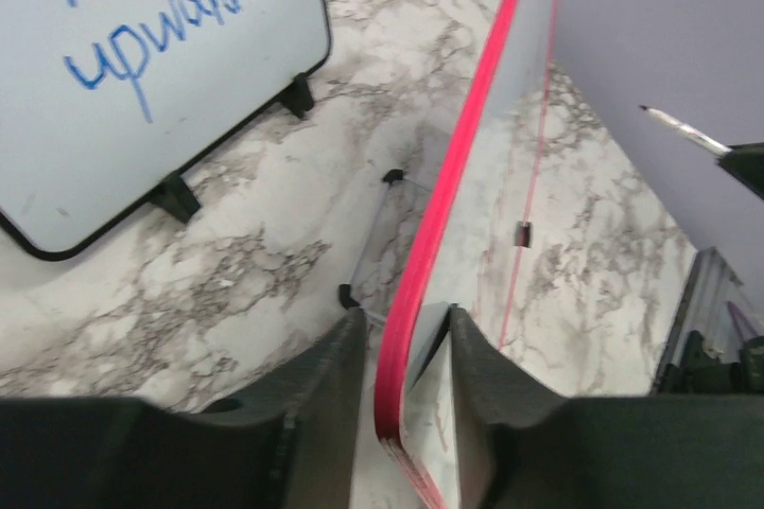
how far in front of the tool tip is the whiteboard @ (116, 82), along the approach
(Unit: centimeters) No need to be exact. Write numbers in words.
Sixteen centimetres

For alignment with the marker @ (719, 147), is a rightward move of the end effector required? Reply YES or NO.
YES

Please estimate how far the marker @ (719, 147) lies ahead of the gripper tips along its pointing axis. (Unit: centimeters) No need to be exact. Write numbers in words.
Twenty-two centimetres

Please report the left/right offset of the whiteboard @ (116, 82) from the gripper. (Unit: centimeters) No need to be exact. Write numbers in words.
Left by seventeen centimetres

